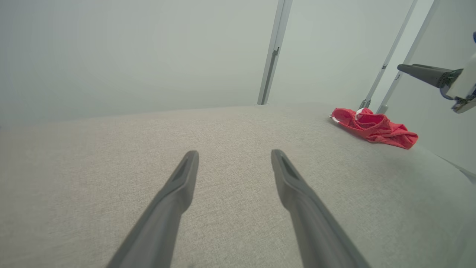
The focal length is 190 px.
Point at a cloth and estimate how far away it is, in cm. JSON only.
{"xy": [370, 125], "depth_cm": 42.6}
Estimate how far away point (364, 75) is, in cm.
119.0
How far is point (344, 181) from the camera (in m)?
0.28
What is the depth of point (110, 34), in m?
0.52
